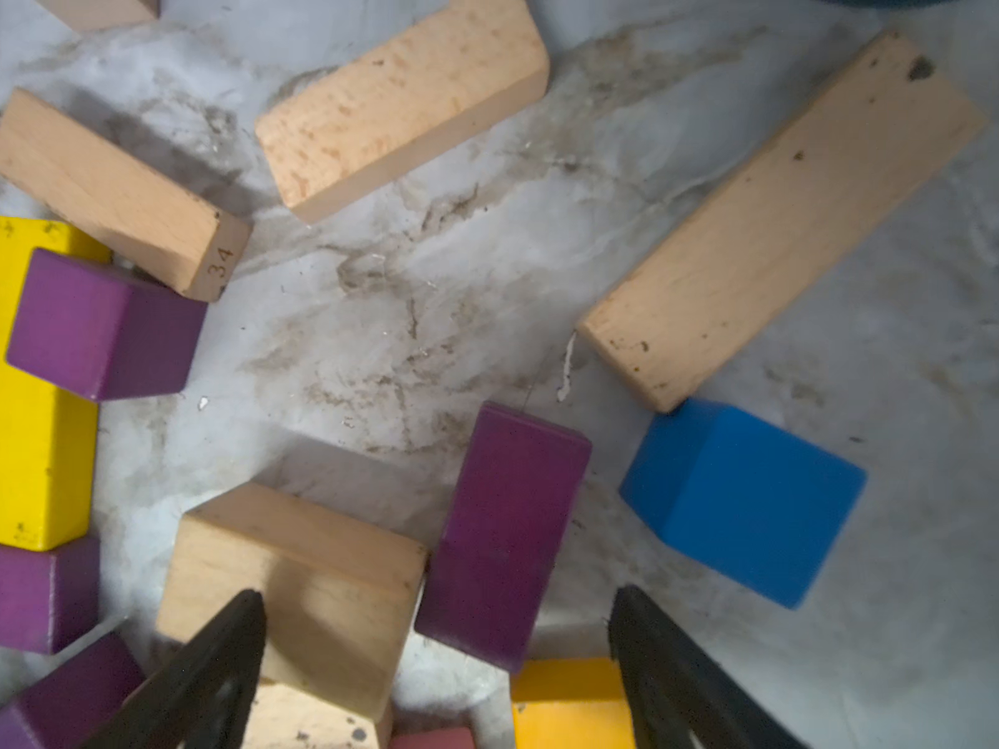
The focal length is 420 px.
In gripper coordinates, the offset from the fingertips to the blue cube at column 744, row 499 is 0.06 metres to the right, 0.03 metres up and 0.00 metres forward.
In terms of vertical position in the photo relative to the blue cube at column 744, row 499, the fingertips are further down.
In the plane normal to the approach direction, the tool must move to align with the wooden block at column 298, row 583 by 0.03 metres to the left and 0.00 metres up.
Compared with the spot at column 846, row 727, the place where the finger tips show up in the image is higher.
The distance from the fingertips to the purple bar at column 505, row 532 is 0.02 metres.
